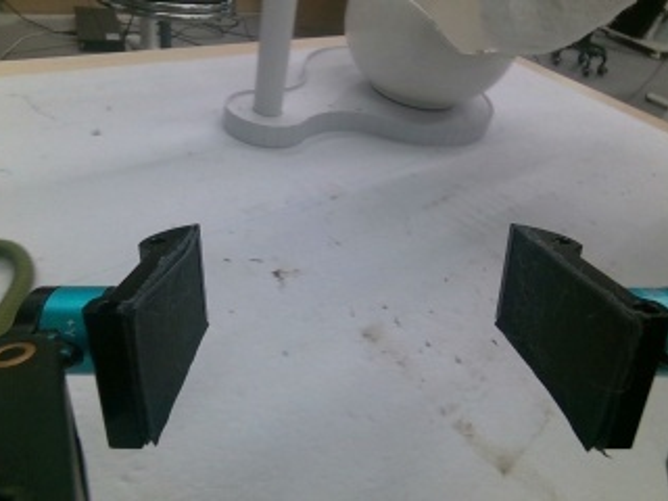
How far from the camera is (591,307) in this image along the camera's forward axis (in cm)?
8.1

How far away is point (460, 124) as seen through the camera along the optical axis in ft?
1.178

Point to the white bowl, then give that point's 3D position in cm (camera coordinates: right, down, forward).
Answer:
(424, 63), at (6.3, -13.0, 31.8)

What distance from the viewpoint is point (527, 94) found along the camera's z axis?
49.3 centimetres

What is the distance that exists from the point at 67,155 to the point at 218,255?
0.114 metres

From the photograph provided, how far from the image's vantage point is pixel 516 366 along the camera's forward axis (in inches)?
7.91

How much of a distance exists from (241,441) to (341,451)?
0.112 feet

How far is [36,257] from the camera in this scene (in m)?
0.188

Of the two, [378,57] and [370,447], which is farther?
[378,57]

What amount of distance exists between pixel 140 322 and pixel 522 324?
0.259 ft

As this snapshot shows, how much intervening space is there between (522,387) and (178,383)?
0.511ft

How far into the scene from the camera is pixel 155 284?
0.258 feet

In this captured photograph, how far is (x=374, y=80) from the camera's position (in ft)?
1.162

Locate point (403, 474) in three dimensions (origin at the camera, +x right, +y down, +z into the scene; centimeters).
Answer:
(2.4, 7.6, 15.4)

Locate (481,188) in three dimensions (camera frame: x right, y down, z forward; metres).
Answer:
(0.100, -0.042, 0.314)

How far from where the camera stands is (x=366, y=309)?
207mm

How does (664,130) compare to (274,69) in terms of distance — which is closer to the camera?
(274,69)

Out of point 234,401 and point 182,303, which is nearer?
point 182,303
